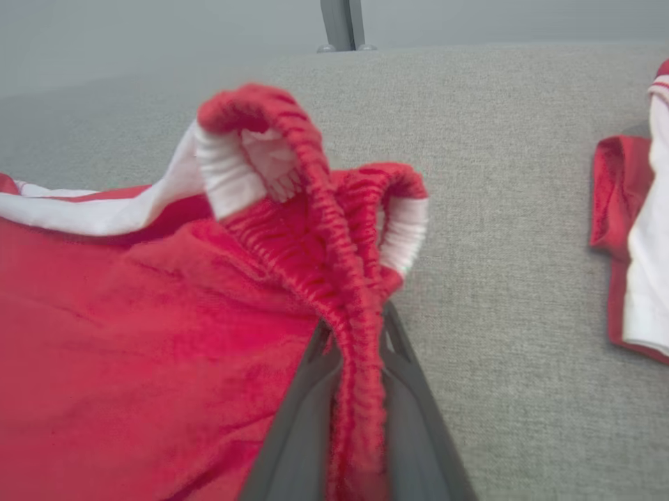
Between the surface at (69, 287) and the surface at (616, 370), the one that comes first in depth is the surface at (616, 370).
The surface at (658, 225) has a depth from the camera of 12.2 cm.
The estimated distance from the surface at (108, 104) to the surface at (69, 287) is 24.3 cm.
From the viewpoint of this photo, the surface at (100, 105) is 34.3 cm away.
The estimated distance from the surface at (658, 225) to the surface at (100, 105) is 43.0 cm.
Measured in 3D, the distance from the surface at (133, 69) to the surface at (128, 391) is 83.1 cm.
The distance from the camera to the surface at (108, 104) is 34.1 cm.
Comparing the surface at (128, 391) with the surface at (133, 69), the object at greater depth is the surface at (133, 69).
